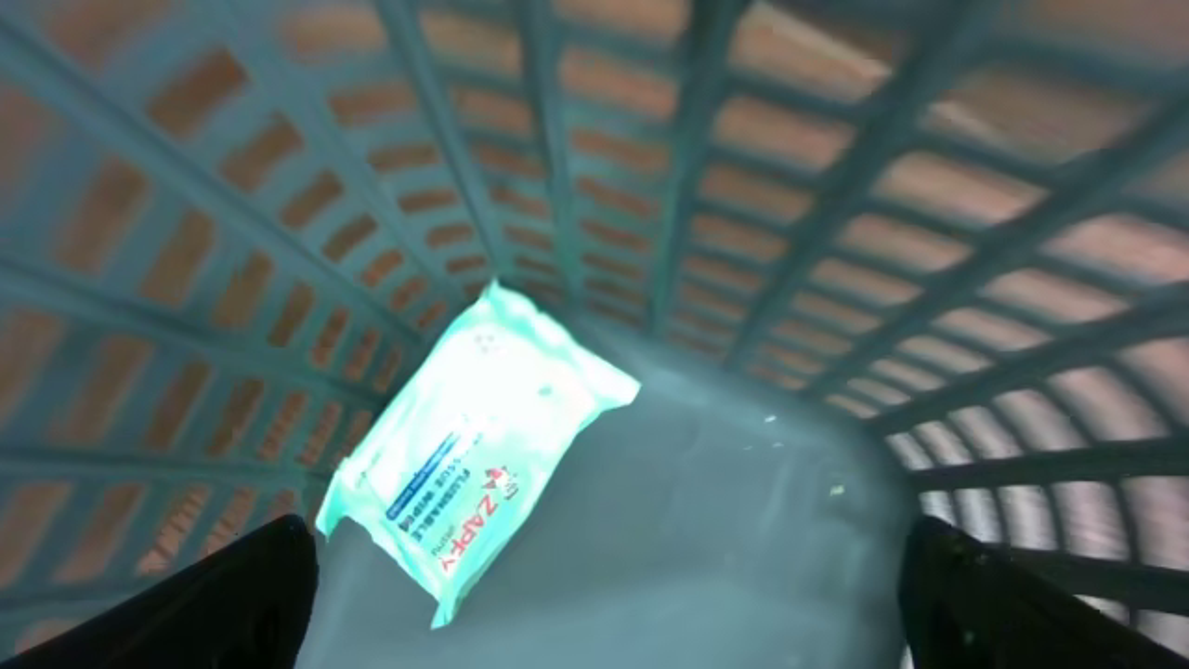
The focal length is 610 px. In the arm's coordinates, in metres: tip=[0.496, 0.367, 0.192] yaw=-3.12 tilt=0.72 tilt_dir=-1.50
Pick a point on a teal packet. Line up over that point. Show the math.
Teal packet: pixel (439, 482)
Going straight down, the gripper lands at: (610, 521)
Offset right in the picture ~ -0.068 m
Offset up in the picture ~ 0.015 m
Picture right, in the arm's axes = (cos(yaw), sin(yaw)) = (cos(-3.12), sin(-3.12)) = (-1.000, -0.022)
Picture up, in the arm's axes = (-sin(yaw), cos(yaw)) = (0.022, -1.000)
Move = offset right * picture right + offset up * picture up = -0.068 * (-1.000, -0.022) + 0.015 * (0.022, -1.000) = (0.068, -0.014) m
Target = tip + move = (0.496, 0.367) + (0.068, -0.014) = (0.564, 0.353) m
Distance to move = sqrt(0.068**2 + (-0.014)**2) = 0.069 m
Lined up already (within 0.02 m)? 0.069 >= 0.02, so no
